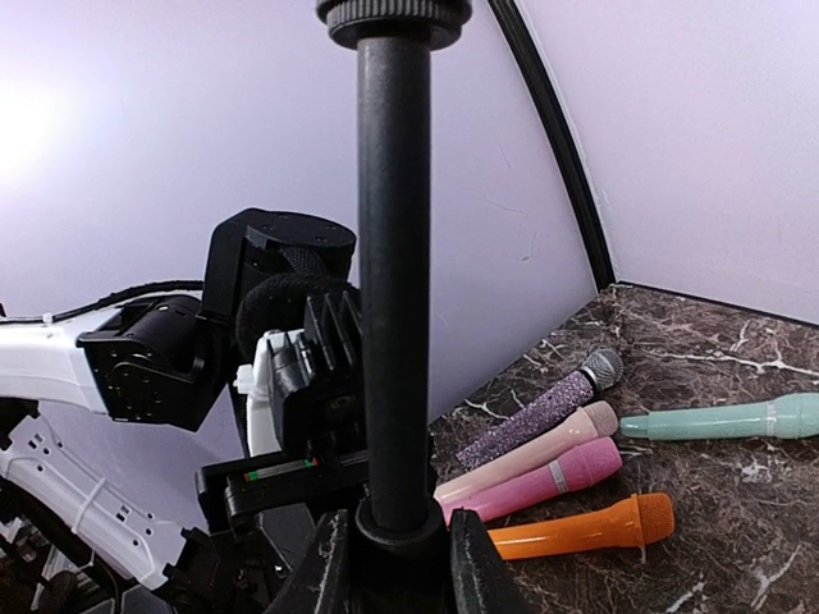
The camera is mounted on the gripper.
**Swinging the camera right or left: which one points it more at the pink microphone seen at 593,461?**
Right

**Would a gripper starting at the left edge of the image have less or more risk of hitting the pink microphone seen at 593,461 than one at the right edge?**
Less

